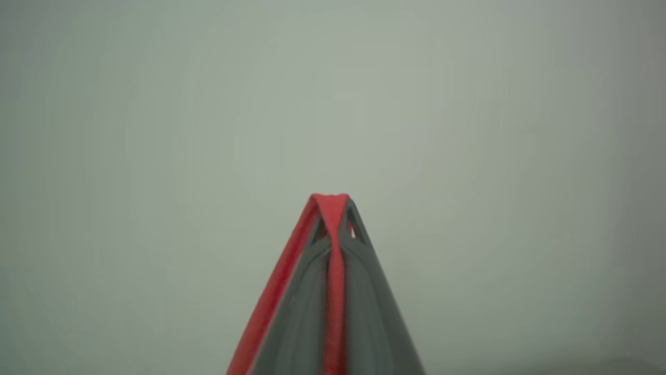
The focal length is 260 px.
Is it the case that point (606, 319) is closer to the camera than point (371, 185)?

No

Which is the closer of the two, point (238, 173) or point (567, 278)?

Point (238, 173)

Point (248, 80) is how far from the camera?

Roughly 18.3 inches

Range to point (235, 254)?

Roughly 19.4 inches

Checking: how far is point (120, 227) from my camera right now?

Roughly 18.1 inches

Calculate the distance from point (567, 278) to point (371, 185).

Roughly 22.1 inches

